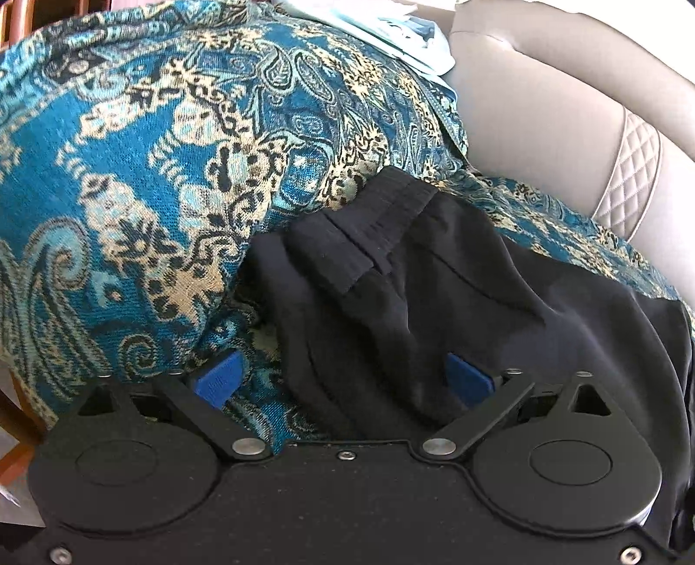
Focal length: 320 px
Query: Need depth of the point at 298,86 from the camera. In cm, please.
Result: 19.9 centimeters
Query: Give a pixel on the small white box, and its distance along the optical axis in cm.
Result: small white box not found
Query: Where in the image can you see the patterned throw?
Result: 130,174
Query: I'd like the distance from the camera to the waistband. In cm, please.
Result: 17.4 centimeters
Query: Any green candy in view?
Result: nope
